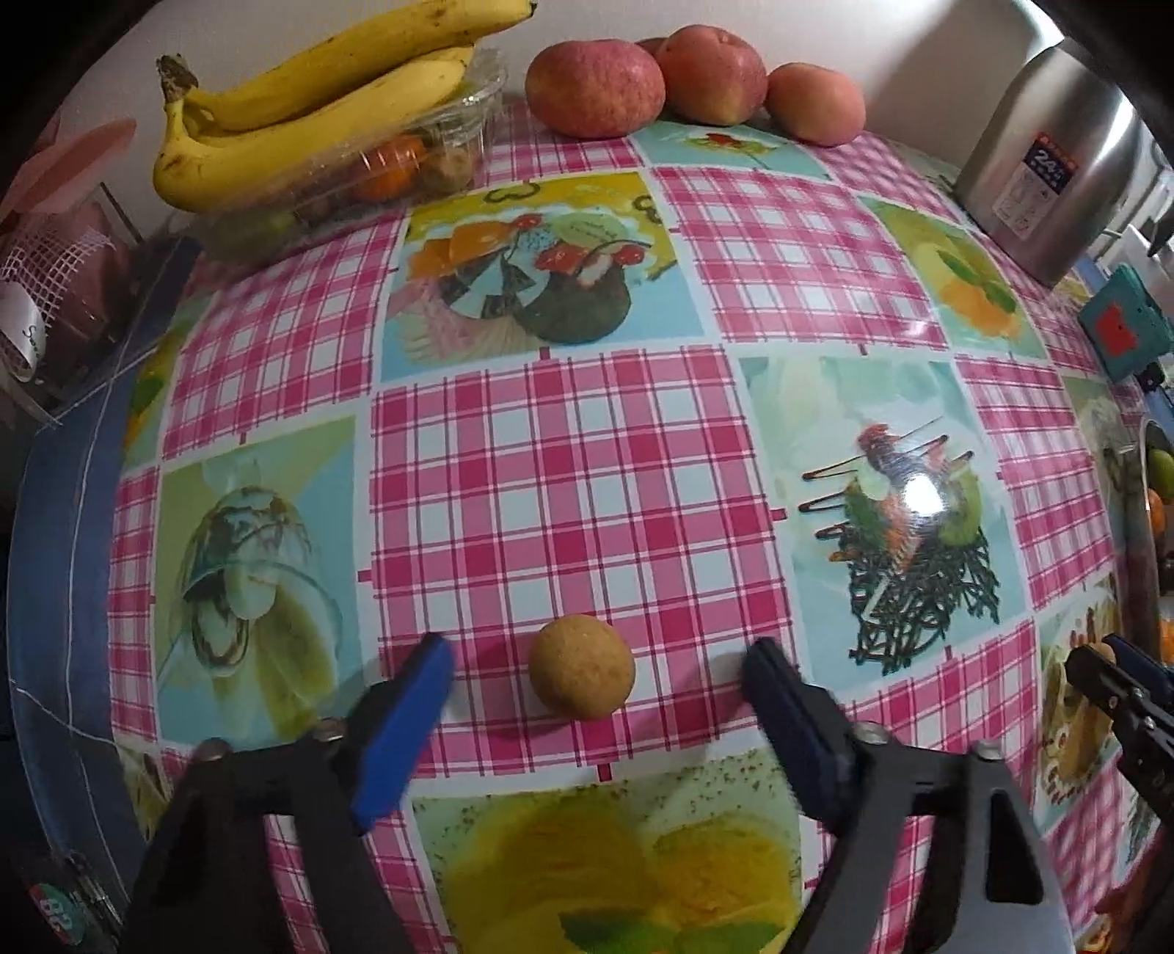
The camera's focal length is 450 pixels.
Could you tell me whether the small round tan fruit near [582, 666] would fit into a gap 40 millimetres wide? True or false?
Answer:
True
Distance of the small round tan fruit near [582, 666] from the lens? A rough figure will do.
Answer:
Roughly 97 millimetres
